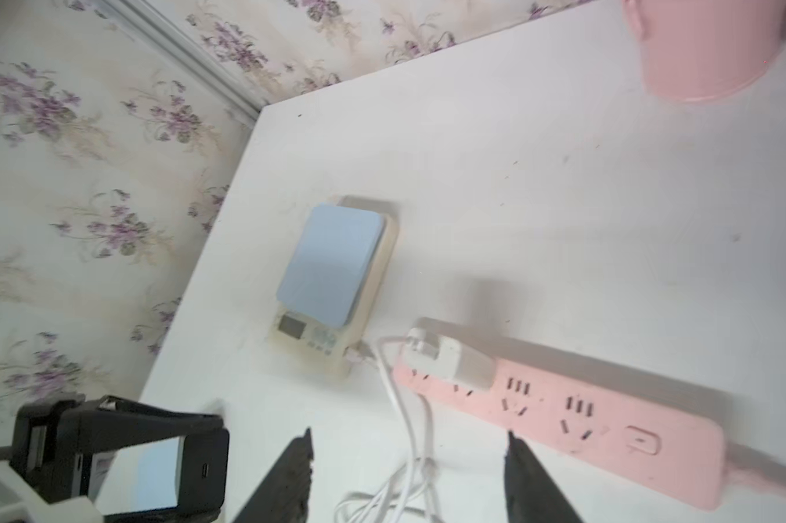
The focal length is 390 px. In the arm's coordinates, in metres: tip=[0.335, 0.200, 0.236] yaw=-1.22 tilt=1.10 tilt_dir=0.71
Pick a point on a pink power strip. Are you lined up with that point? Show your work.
Pink power strip: pixel (651, 443)
Where the gripper would land if lowered straight down: (599, 475)
Offset right in the picture: about 0.036 m
Offset up in the picture: about 0.014 m
Picture right, in the arm's axes = (cos(yaw), sin(yaw)) = (cos(-1.22), sin(-1.22)) = (0.344, -0.939)
Picture up, in the arm's axes = (-sin(yaw), cos(yaw)) = (0.939, 0.344)
Move = offset right * picture right + offset up * picture up = 0.036 * (0.344, -0.939) + 0.014 * (0.939, 0.344) = (0.026, -0.029) m
Goal = tip + move = (0.335, 0.200) + (0.026, -0.029) = (0.361, 0.171) m
Length of the move = sqrt(0.026^2 + (-0.029)^2) = 0.039 m
Lined up (within 0.02 m)? 0.039 >= 0.02, so no
